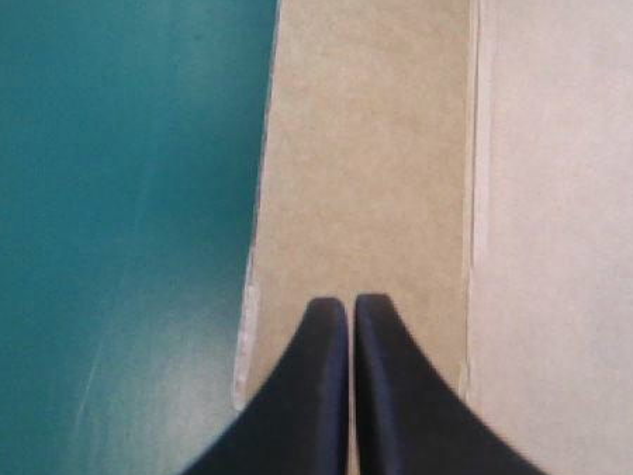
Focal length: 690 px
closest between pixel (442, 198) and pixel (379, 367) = pixel (379, 367)
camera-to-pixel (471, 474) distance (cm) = 7.0
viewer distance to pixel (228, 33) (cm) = 29.6
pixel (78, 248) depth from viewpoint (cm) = 29.9
